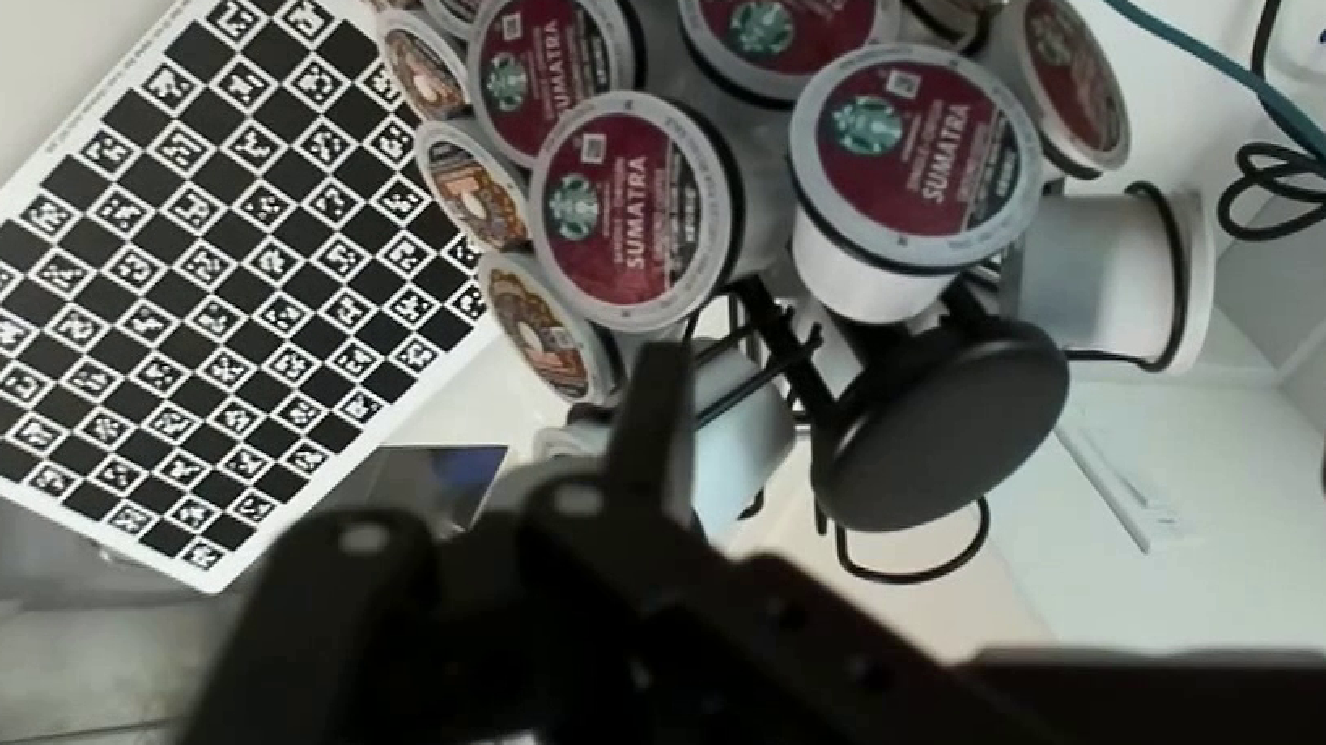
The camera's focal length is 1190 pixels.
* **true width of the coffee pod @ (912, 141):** 1.9 inches
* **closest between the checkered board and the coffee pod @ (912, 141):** the coffee pod
